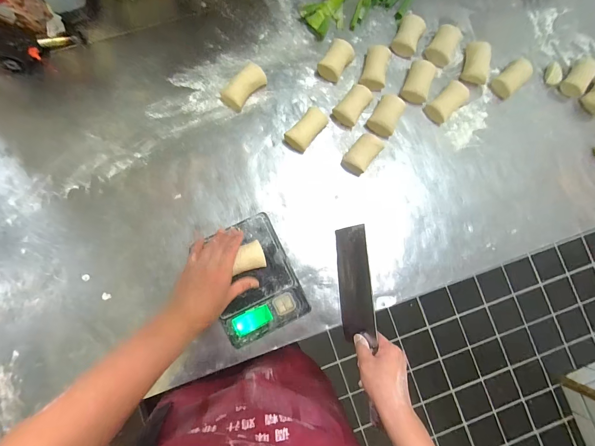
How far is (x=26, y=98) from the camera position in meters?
0.54

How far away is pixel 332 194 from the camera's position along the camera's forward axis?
1.862 feet

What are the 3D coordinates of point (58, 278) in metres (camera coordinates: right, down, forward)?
(-0.438, 0.102, 0.527)

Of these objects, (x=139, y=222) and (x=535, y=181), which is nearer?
(x=139, y=222)

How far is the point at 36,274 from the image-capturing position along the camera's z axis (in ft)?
1.71

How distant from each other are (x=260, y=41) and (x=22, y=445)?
2.257ft

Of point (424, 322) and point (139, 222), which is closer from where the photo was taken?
point (139, 222)

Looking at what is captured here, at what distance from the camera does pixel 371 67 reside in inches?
22.87

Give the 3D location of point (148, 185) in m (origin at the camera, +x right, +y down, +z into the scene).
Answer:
(-0.283, -0.072, 0.548)

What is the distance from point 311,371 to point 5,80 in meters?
0.85

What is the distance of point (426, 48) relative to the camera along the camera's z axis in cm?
60.3

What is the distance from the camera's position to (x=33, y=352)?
50.3 centimetres

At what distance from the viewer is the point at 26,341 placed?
1.651 ft

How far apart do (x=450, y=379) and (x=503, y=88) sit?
1.18 metres

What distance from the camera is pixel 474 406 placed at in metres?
1.24

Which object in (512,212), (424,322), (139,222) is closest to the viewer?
(139,222)

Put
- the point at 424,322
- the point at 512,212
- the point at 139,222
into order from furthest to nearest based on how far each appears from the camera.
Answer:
1. the point at 424,322
2. the point at 512,212
3. the point at 139,222

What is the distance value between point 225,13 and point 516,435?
1818mm

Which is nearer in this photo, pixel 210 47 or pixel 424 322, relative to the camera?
pixel 210 47

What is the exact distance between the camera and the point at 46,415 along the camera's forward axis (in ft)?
0.91

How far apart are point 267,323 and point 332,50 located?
54.2cm

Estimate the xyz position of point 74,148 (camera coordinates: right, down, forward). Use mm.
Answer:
(-420, -140, 541)

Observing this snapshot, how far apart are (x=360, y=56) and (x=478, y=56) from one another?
0.24 meters
